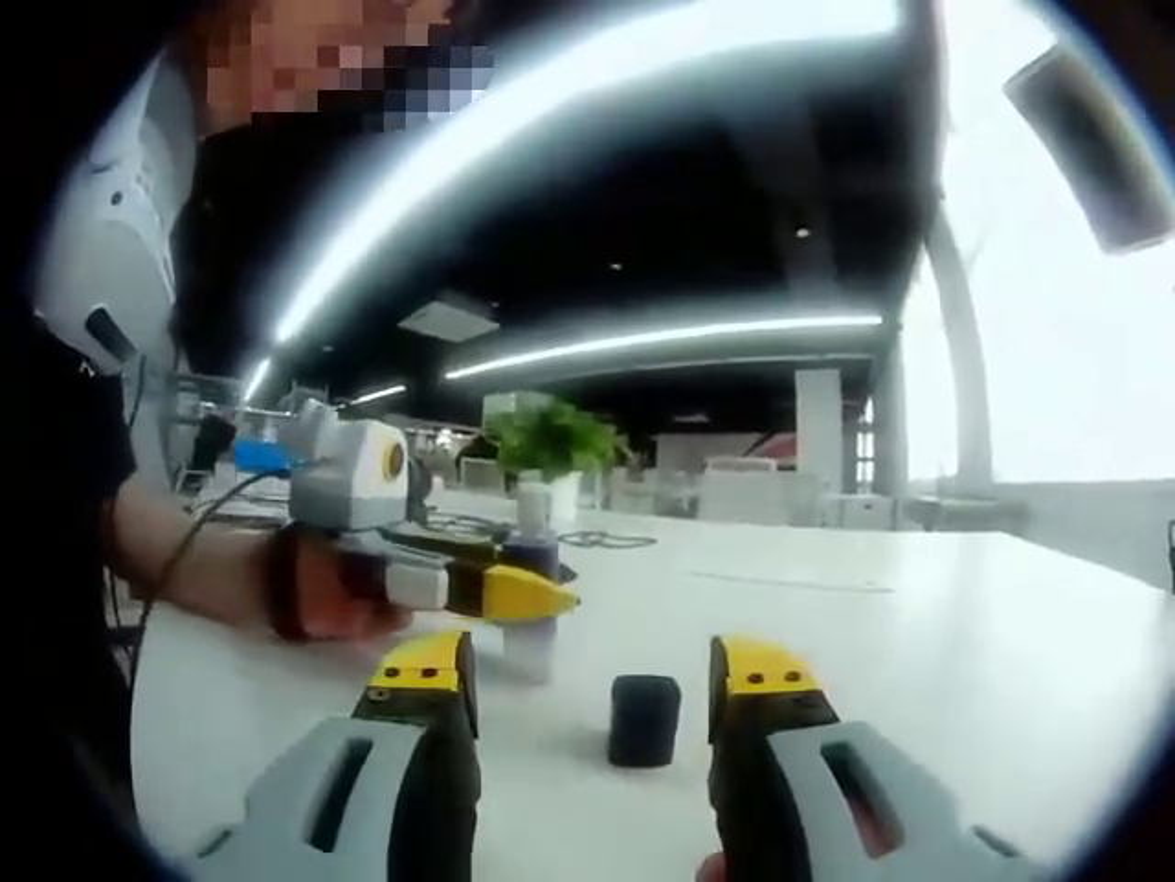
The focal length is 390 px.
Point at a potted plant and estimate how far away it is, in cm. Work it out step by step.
Position in the image: (553, 441)
Edge pixels: (521, 478), (586, 413)
Size in pixels = √((586 - 521)² + (478 - 413)²) = 92 px
Physical size ≈ 23.4 cm
Distance from the camera = focal length × physical size / size in pixels = 390 × 23.4 / 92 = 99.2 cm
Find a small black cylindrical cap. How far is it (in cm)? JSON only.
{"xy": [647, 702], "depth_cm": 13.6}
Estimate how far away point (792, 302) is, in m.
3.482
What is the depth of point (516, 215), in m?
2.545
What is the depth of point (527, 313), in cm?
417.3
